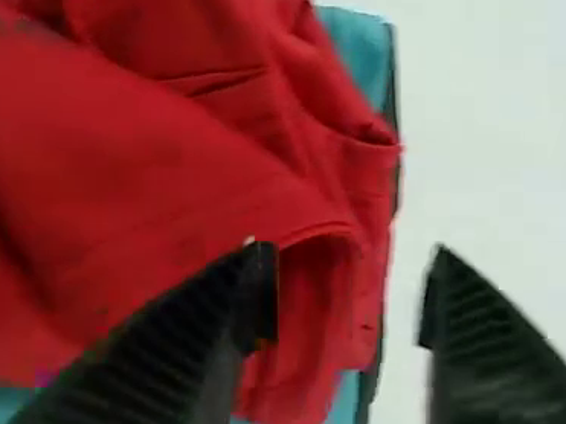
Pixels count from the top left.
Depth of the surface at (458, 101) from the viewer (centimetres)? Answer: Close to 31.5 cm.
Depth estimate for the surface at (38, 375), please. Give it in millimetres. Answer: 187 mm, roughly.
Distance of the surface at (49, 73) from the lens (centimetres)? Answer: Looks like 18.2 cm.
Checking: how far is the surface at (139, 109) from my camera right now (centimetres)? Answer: I'd estimate 18.1 cm.
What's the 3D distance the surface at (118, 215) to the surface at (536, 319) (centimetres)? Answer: It comes to 21.5 cm.
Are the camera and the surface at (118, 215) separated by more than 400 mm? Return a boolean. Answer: False
